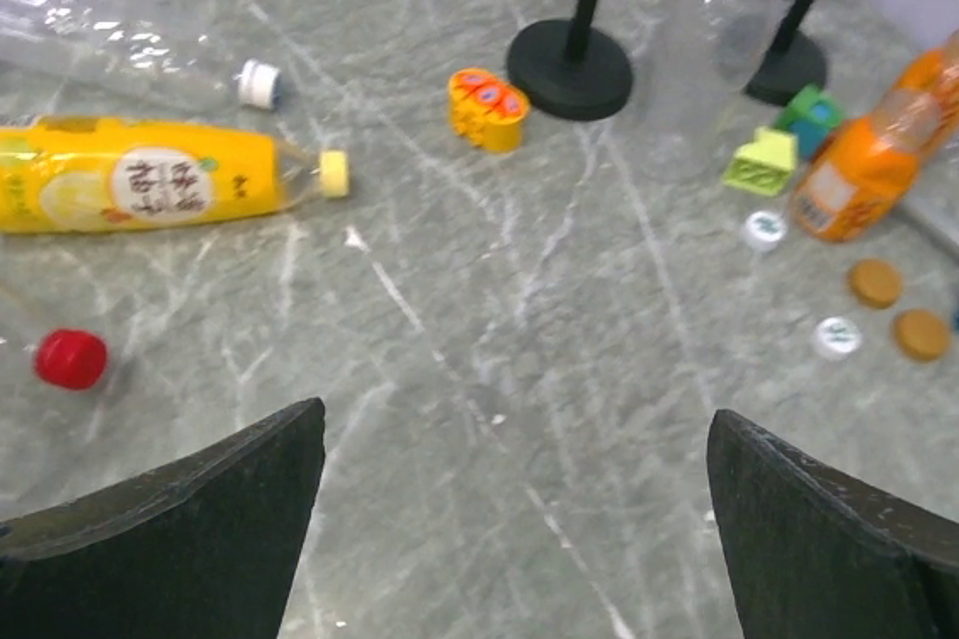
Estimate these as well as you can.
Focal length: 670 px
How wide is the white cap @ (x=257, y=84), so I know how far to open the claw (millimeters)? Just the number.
28
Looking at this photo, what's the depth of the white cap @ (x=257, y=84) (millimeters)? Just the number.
472
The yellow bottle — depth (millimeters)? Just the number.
388
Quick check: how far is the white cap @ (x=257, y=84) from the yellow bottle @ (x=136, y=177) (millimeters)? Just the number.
126
